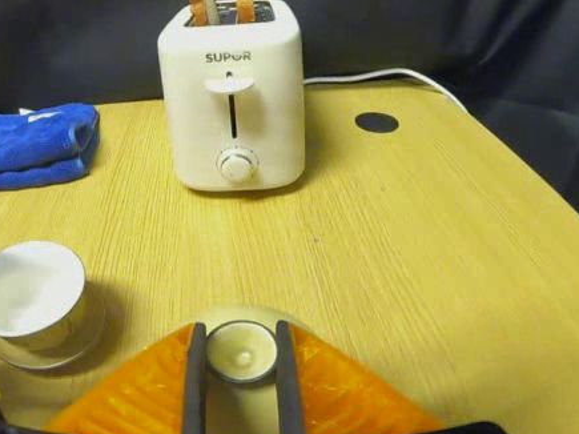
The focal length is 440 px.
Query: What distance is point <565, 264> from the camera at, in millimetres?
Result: About 306 millimetres
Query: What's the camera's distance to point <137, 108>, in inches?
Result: About 22.8 inches
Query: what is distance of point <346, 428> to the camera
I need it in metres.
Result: About 0.093 metres
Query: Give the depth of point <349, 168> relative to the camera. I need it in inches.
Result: About 17.2 inches
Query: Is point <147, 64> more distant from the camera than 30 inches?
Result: No
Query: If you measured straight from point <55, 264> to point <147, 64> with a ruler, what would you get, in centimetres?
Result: About 41.6 centimetres
